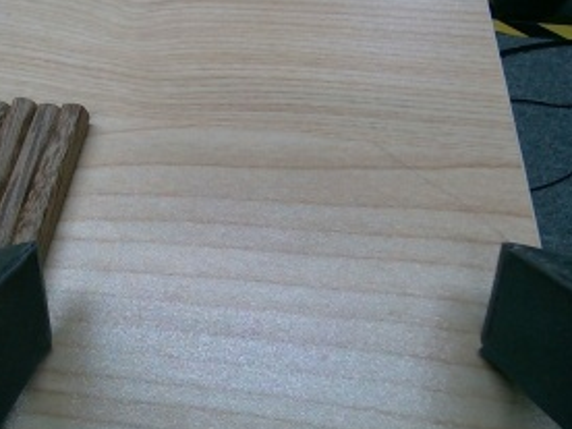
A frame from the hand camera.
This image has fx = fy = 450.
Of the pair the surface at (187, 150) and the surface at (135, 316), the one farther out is the surface at (187, 150).
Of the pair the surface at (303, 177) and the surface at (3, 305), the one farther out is the surface at (303, 177).
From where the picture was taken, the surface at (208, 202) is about 11.1 cm away.
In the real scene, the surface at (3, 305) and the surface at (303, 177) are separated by 7.6 cm, point to point.
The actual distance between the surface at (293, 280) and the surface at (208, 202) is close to 2.9 cm.
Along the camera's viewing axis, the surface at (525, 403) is 9.8 cm out.
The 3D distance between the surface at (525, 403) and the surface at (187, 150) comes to 9.6 cm.
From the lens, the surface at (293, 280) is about 10.4 cm away.
